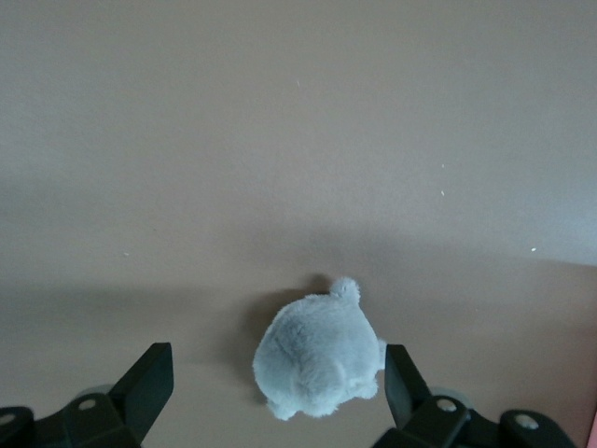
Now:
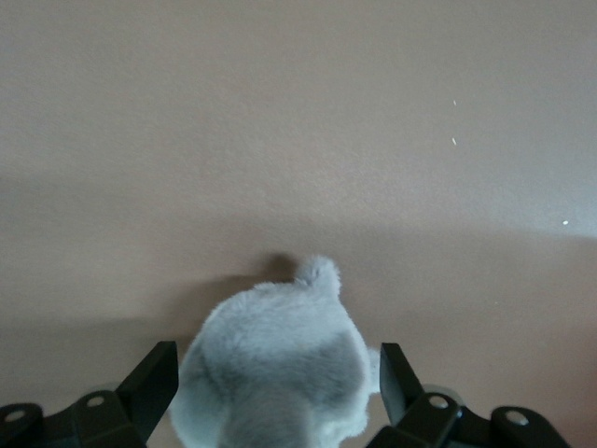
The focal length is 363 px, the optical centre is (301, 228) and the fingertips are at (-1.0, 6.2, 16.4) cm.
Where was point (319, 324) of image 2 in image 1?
[347, 321]
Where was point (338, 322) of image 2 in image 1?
[358, 320]
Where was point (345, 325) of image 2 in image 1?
[363, 322]
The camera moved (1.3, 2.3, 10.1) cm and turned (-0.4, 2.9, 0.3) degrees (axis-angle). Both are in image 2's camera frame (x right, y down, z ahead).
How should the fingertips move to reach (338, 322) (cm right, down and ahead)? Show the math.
Same point in image 1: (358, 320)
Lens distortion: small
Corrected for the turn = (358, 320) rotated by (0.4, -2.9, -0.3) degrees = (340, 316)
Shift in y = 316 - 322 = -6 px, too small to triangulate
Depth ≈ 15.7 cm
Right of the camera = (x - centre x) * depth / focal length = (338 - 301) * 15.7 / 363 = 1.6 cm
Down from the camera = (y - centre y) * depth / focal length = (322 - 228) * 15.7 / 363 = 4.1 cm
Offset = (right, down, depth) - fingertips = (1.6, 4.1, 15.7) - (-1.0, 6.2, 16.4) = (2.6, -2.1, -0.7) cm
If I closed now, would that point be between the fingertips? no
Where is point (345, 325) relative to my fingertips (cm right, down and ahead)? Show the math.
Same point in image 1: (363, 322)
Lens distortion: small
Corrected for the turn = (363, 322) rotated by (0.4, -2.9, -0.3) degrees = (345, 318)
Shift in y = 318 - 325 = -7 px, too small to triangulate
Depth ≈ 15.9 cm
Right of the camera = (x - centre x) * depth / focal length = (345 - 301) * 15.9 / 363 = 1.9 cm
Down from the camera = (y - centre y) * depth / focal length = (325 - 228) * 15.9 / 363 = 4.2 cm
Offset = (right, down, depth) - fingertips = (1.9, 4.2, 15.9) - (-1.0, 6.2, 16.4) = (2.9, -2.0, -0.5) cm
If I closed now, would that point be between the fingertips? no
